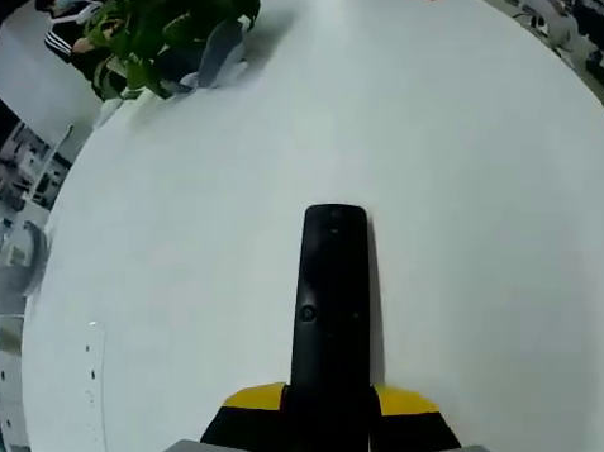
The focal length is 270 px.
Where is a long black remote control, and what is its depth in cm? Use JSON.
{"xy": [327, 391], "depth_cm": 10.3}
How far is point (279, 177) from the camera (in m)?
0.202
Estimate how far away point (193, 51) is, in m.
0.271
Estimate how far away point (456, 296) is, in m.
0.138
